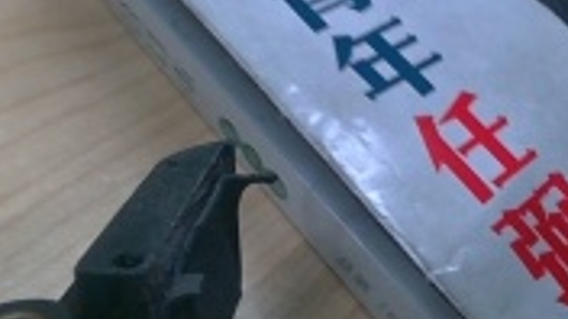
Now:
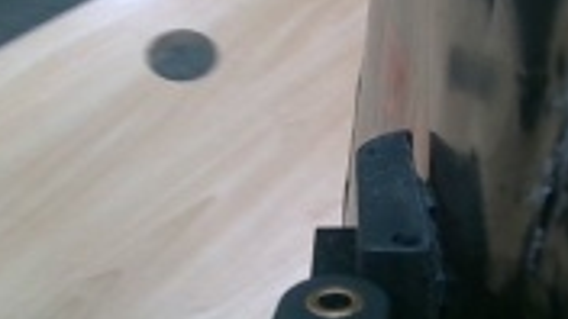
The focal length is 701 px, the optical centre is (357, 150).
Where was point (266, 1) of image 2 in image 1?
out of view
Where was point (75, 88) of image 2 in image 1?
out of view
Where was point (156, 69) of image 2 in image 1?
out of view
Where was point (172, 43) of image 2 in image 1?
out of view
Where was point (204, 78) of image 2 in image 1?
out of view
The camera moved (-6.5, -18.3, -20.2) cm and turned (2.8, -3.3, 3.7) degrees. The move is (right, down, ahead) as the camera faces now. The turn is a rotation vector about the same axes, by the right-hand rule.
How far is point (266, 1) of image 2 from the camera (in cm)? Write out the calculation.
Match in image 1: out of view, so can't triangulate
Depth by eye: about 54.5 cm
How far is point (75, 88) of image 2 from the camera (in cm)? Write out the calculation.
Match in image 1: out of view, so can't triangulate
Depth by eye: about 47.1 cm
